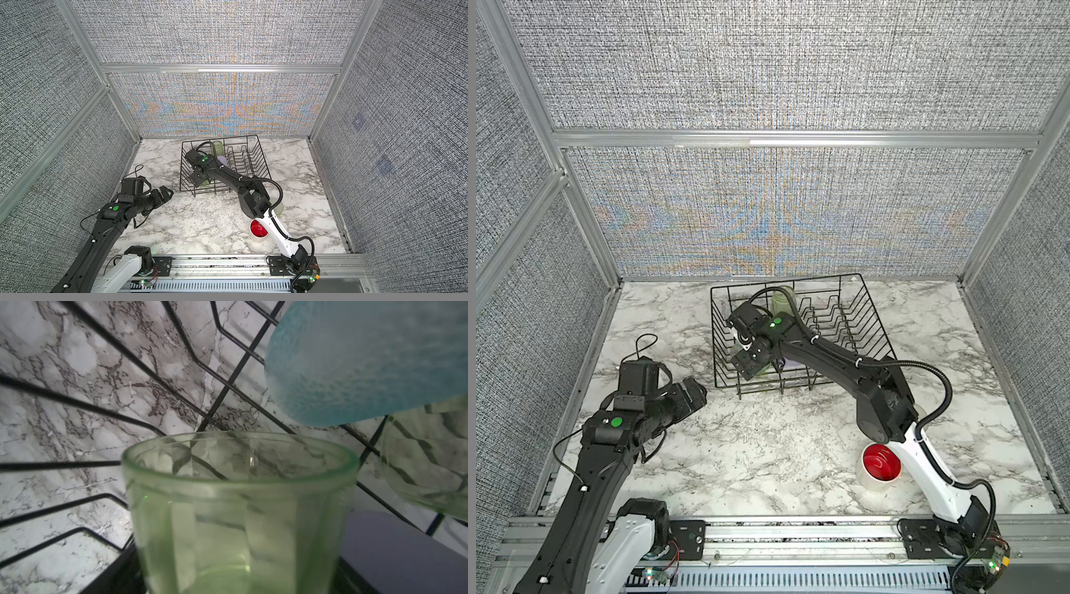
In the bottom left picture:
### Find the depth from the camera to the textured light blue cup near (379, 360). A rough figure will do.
6 cm

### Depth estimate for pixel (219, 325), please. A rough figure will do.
14 cm

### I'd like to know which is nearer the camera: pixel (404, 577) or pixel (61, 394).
pixel (404, 577)

